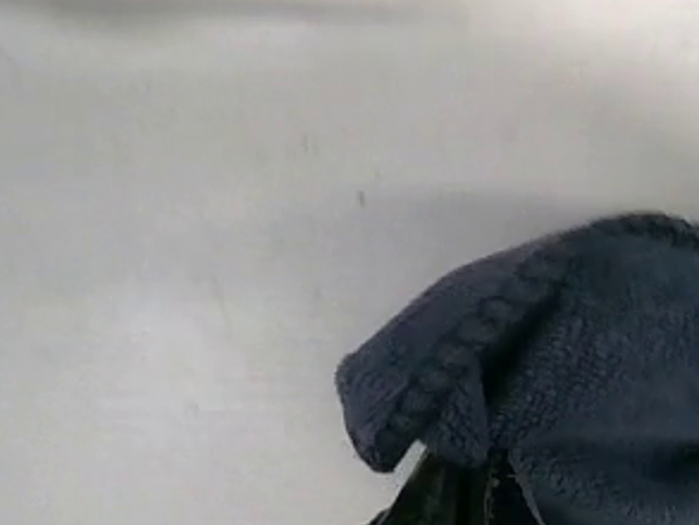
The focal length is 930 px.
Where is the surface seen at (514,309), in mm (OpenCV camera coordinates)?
(29, 8, 162)

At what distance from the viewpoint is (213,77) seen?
23.4 cm

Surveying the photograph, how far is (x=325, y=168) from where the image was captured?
235 millimetres

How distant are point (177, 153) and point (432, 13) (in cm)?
7.1

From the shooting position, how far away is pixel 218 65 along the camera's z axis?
233 millimetres

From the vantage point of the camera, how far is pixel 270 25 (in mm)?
229

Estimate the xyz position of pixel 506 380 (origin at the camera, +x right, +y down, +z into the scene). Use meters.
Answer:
(0.028, 0.021, 0.163)

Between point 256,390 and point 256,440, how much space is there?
14mm

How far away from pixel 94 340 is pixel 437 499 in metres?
0.16

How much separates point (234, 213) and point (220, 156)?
14 millimetres

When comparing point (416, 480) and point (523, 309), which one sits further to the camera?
point (523, 309)

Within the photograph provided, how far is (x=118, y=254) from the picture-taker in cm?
24.7

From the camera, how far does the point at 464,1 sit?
222 mm

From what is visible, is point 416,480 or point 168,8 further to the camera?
point 168,8

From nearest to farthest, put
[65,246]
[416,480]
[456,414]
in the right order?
[416,480], [456,414], [65,246]

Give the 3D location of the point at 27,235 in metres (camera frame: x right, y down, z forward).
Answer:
(-0.078, -0.006, 0.248)

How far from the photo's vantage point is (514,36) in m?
0.22

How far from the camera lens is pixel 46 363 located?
25.6 centimetres

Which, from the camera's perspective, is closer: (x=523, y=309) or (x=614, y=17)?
(x=523, y=309)

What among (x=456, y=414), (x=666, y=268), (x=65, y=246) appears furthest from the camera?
(x=65, y=246)

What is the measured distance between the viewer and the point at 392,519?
11.0 centimetres

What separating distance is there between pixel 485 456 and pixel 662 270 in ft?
0.29

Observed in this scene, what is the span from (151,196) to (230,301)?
1.26 inches
